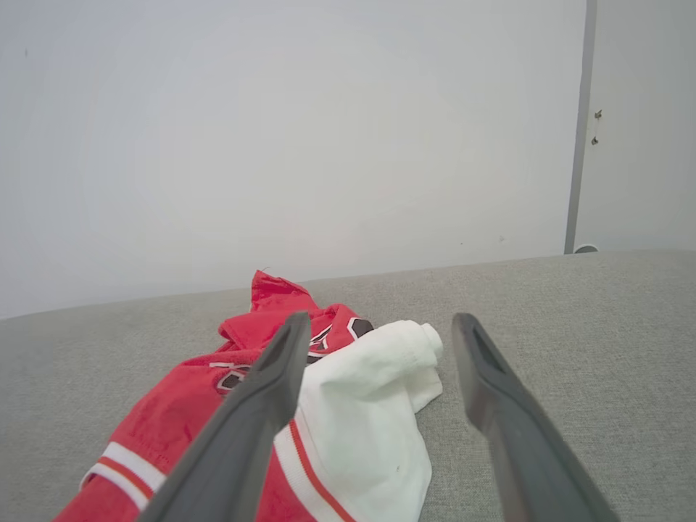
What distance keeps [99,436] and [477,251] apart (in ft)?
1.700

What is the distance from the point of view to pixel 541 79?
45.5cm

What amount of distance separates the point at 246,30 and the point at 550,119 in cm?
43.2

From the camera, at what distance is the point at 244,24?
481mm

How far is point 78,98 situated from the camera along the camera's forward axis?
0.563m

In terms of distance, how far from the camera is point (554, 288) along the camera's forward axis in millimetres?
330

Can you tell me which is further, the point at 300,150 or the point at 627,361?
the point at 300,150

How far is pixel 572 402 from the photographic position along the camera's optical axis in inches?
8.46

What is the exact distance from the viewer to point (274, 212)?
23.55 inches

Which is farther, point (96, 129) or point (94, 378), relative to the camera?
point (96, 129)

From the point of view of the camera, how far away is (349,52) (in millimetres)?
476

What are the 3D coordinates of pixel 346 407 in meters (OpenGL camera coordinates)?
(0.000, -0.075, -0.184)

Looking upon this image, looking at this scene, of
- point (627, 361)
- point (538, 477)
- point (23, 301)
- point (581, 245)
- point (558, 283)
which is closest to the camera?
point (538, 477)

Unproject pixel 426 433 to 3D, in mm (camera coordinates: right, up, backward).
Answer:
(49, -107, -219)

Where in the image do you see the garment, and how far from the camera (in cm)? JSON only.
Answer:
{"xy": [349, 406], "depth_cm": 18.6}

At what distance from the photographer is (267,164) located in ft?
1.851

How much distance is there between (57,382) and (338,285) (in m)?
0.290

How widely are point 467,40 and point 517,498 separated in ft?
1.707
